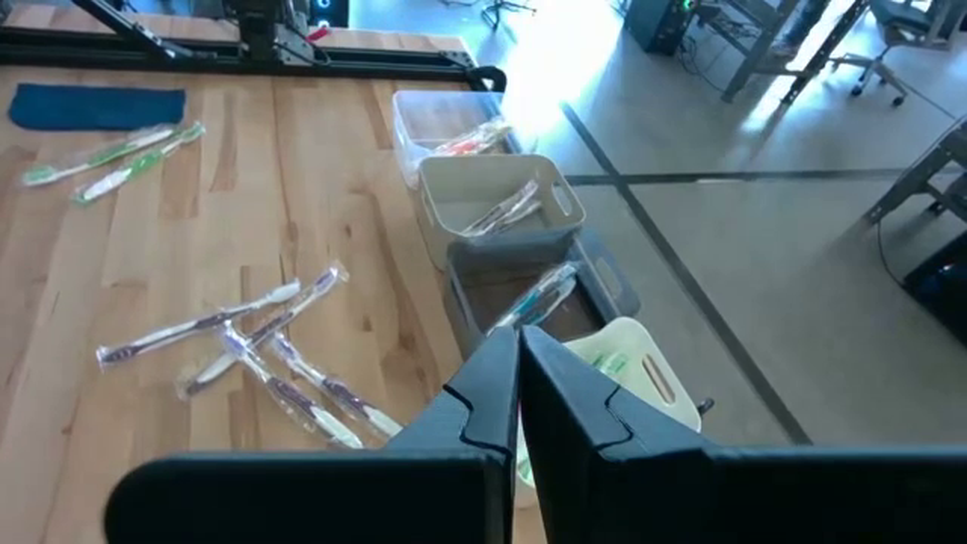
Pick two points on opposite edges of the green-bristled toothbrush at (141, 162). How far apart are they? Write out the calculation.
Physical size ~ 18.6 cm
Endpoints: (74, 201), (202, 128)
Size in the image = sqrt((202 - 74)**2 + (201 - 128)**2) = 147 px
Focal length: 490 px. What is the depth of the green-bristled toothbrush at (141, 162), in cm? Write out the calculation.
Depth = focal length * physical size / size in the image = 490 * 18.6 / 147 = 62.0 cm
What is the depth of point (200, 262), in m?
0.545
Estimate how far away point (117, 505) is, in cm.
3.4
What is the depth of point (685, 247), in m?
2.115
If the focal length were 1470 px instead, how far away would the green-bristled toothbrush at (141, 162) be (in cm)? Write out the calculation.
Depth = focal length * physical size / size in the image = 1470 * 18.6 / 147 = 186.0 cm
